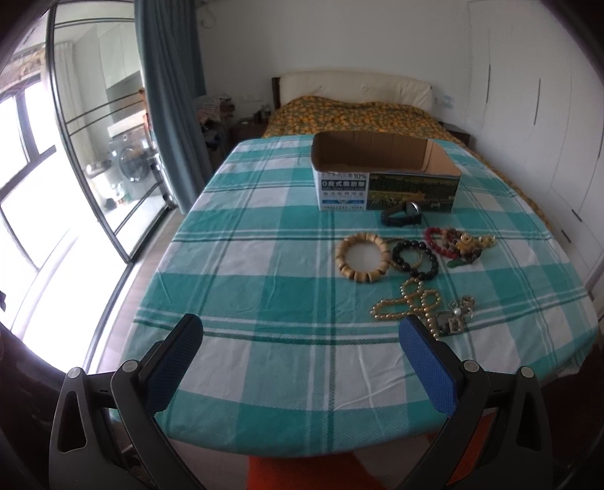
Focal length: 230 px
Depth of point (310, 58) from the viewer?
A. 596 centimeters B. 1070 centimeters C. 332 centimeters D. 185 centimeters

D

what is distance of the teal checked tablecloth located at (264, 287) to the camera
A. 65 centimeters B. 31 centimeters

B

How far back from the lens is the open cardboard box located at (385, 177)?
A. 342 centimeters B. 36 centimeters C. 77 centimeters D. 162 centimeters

B

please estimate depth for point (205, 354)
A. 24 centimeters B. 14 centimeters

A

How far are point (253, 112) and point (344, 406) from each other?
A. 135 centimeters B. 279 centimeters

B

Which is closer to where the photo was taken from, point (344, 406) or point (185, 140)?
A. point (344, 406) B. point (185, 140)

A

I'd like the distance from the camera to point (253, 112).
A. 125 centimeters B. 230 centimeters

B

